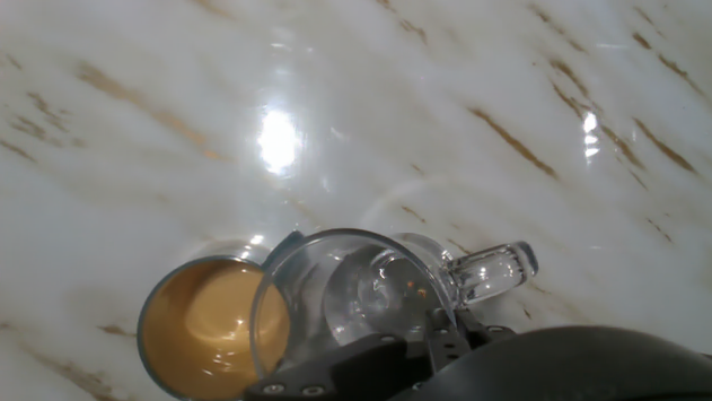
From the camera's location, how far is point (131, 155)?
1.254ft

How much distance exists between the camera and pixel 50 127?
1.234ft

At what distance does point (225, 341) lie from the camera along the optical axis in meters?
0.38

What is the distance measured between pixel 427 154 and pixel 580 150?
0.13m

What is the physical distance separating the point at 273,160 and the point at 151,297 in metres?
0.15

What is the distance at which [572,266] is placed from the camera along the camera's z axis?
16.54 inches

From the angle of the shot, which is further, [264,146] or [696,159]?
[696,159]

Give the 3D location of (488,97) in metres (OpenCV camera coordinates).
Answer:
(0.108, -0.084, 0.415)

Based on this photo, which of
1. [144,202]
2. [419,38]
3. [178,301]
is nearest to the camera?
[178,301]

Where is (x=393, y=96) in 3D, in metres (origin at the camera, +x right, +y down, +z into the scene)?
(0.030, -0.083, 0.406)

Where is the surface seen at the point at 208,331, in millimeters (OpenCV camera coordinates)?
(-109, 96, 378)

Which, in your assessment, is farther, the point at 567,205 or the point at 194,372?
the point at 567,205

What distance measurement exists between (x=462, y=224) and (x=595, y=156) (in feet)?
0.42

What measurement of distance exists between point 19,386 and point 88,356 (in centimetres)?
5.1

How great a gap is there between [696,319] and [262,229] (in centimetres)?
37.4

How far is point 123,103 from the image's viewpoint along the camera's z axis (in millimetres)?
382

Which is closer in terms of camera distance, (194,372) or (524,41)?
(194,372)

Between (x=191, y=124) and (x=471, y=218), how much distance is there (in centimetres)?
23.0

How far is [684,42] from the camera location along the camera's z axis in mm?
436

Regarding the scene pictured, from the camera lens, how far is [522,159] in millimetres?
417

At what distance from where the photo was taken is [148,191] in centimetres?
38.3

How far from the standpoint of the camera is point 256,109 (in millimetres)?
394

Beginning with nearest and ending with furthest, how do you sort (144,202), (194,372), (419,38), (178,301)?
(194,372)
(178,301)
(144,202)
(419,38)
